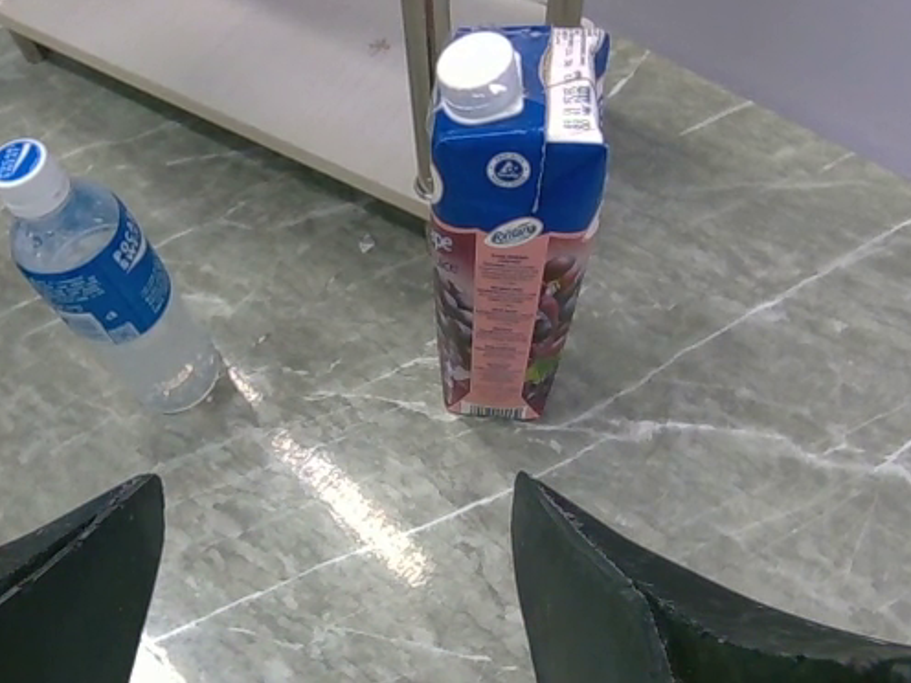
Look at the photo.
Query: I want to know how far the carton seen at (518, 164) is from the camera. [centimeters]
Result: 26.9 centimeters
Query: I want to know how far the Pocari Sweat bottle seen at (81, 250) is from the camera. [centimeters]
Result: 35.2 centimeters
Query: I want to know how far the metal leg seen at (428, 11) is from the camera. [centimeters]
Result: 34.7 centimeters
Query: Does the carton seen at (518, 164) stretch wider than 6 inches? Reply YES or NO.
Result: NO
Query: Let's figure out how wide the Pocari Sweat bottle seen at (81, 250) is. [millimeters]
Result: 58 millimeters
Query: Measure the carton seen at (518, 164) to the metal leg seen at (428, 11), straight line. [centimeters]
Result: 13.0 centimeters
